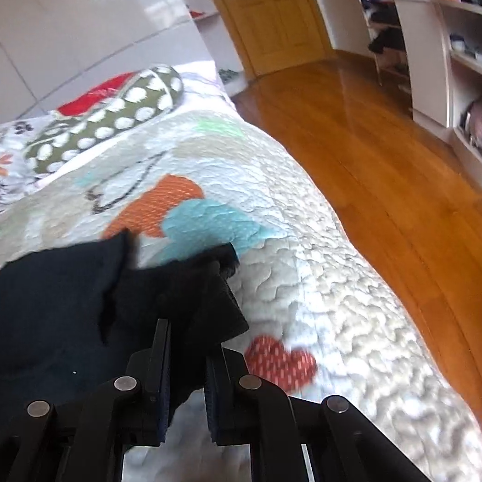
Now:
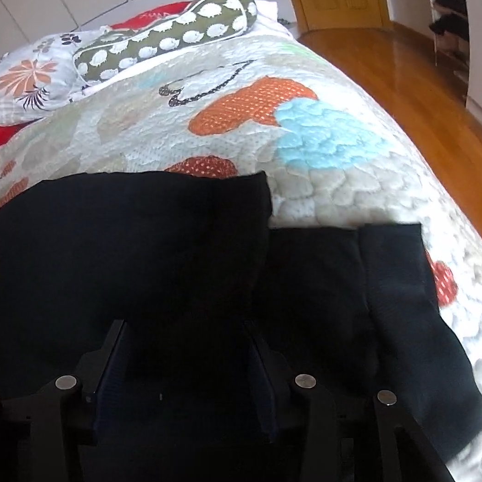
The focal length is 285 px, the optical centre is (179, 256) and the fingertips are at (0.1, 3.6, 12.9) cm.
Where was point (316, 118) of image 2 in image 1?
[196, 221]
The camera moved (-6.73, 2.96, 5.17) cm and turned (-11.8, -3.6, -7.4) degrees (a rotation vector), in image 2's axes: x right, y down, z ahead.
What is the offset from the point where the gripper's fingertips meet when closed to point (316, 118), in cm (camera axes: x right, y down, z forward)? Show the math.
Match in image 1: (196, 221)
Lens distortion: too large to triangulate
Depth ≈ 18.0 cm
Right of the camera ≈ 10.4 cm
Down from the camera ≈ -10.5 cm
Offset = (right, down, depth) - fingertips = (10.4, -10.5, 18.0) - (0.1, 3.6, 12.9) = (10.3, -14.1, 5.1) cm
Between the fingers? no
